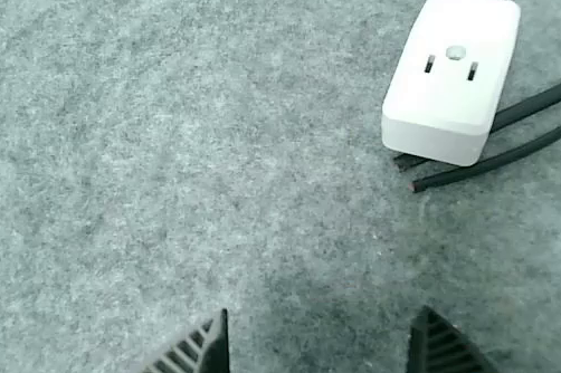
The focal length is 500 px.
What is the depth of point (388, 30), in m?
0.174
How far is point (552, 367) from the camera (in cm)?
13.7
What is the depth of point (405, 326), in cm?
14.6
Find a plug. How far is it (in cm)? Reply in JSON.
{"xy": [443, 96], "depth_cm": 13.8}
